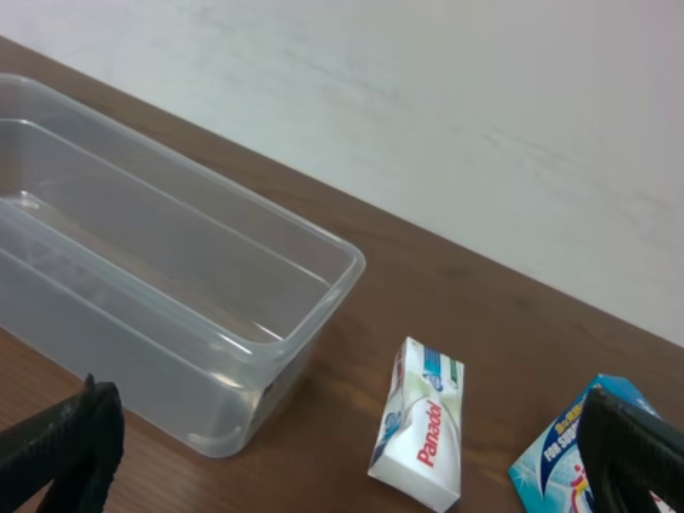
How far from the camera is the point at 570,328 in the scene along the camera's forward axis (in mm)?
528

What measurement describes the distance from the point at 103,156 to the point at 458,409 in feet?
1.07

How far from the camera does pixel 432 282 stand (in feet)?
1.67

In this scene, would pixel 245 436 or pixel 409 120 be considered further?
pixel 409 120

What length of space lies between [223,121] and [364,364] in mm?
445

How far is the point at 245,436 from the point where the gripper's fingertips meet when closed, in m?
0.19

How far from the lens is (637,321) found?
59.0 centimetres

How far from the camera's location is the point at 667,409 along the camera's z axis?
452 millimetres

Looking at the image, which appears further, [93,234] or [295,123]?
[295,123]

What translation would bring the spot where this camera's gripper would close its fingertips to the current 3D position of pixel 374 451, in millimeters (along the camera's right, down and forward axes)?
(19, 86, 192)

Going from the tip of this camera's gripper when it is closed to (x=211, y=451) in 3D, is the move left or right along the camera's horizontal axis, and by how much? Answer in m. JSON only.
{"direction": "left", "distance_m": 0.073}

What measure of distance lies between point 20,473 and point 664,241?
0.65m

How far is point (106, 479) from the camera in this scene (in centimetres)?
9.0

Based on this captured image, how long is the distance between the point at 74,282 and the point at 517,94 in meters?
0.49

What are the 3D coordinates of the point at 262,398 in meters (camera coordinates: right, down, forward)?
(-0.040, 0.072, 0.236)

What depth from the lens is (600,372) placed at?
1.541 ft

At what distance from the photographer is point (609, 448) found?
0.08 meters

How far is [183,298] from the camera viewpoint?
36.0 cm

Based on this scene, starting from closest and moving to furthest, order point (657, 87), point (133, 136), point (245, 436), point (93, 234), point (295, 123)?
1. point (245, 436)
2. point (133, 136)
3. point (93, 234)
4. point (657, 87)
5. point (295, 123)

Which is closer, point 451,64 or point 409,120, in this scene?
point 451,64

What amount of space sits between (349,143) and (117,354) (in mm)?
437

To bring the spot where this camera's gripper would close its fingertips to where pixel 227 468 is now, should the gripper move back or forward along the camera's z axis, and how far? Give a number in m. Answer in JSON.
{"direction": "forward", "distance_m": 0.163}

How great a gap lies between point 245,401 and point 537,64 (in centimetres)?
48.2

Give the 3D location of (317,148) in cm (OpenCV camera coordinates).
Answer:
(-3.4, -14.7, 63.1)

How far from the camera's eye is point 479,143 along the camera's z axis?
56.3 cm

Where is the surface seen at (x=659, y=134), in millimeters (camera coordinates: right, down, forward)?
(351, -135, 501)

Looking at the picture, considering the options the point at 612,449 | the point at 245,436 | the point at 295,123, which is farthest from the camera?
the point at 295,123
